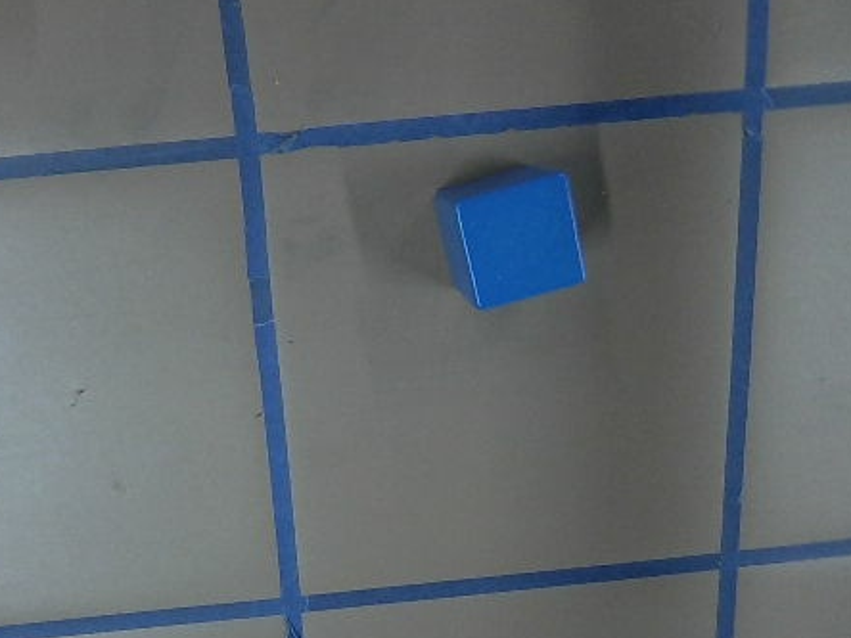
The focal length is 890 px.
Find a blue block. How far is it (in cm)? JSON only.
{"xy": [508, 223], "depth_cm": 37.6}
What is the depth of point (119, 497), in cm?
45.6
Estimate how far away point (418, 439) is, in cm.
45.5
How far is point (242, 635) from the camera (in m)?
0.482
